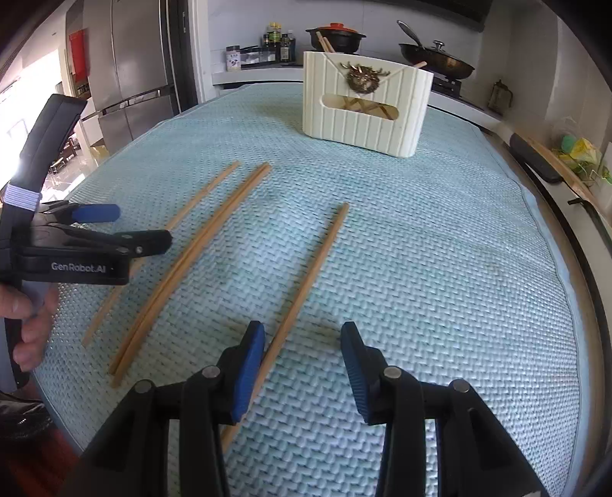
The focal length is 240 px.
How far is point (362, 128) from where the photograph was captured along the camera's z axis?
0.263 meters

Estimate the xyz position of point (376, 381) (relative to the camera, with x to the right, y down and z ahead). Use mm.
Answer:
(24, 45, 68)

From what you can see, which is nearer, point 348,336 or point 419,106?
point 348,336

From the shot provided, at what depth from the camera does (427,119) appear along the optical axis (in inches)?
17.43

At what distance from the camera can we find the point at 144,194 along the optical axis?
0.216 meters

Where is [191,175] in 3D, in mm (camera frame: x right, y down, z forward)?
(-128, -85, 236)

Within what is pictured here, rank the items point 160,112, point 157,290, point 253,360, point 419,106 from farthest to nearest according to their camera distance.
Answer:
1. point 160,112
2. point 419,106
3. point 157,290
4. point 253,360

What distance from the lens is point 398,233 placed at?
0.584 ft

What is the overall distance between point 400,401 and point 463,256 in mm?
154

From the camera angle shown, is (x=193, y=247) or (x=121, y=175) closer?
(x=193, y=247)

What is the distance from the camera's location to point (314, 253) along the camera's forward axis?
0.160 meters

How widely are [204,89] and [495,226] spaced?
3.102 ft

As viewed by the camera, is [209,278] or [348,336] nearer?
[348,336]

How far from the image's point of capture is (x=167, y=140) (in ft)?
1.074

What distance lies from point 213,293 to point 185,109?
0.948 metres

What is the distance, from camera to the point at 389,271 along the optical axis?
6.02 inches

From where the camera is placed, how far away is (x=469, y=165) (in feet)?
0.951

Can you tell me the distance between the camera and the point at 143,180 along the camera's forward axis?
23.8 centimetres

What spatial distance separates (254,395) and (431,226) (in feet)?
0.620

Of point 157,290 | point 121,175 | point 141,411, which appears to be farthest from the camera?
point 121,175

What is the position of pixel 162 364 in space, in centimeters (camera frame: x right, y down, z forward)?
(-8.0, 6.3, 10.1)

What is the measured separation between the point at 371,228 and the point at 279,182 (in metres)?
0.096

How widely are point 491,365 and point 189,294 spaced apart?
0.202m
